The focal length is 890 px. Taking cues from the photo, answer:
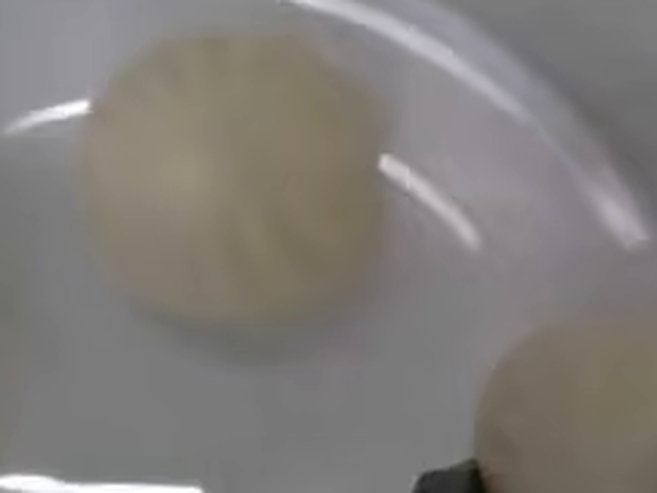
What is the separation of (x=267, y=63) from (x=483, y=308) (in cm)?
9.8

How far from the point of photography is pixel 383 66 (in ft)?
0.895

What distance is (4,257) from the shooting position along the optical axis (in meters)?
0.279

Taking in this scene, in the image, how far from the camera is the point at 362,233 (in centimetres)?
27.8

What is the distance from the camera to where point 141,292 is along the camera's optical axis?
0.916 ft

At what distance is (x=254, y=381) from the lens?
27.9 cm

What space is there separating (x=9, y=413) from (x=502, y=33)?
0.615 feet

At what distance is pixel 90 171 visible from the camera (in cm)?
27.8

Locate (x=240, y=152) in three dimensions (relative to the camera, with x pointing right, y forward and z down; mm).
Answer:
(-24, 277, -28)

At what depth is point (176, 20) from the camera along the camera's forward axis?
10.72 inches

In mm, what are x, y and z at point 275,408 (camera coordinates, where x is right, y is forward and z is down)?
(-15, 278, 49)

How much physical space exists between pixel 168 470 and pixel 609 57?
0.192m

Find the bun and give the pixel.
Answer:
[593, 426]

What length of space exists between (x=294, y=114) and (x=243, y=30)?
0.090 ft

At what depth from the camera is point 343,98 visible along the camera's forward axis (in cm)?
27.5
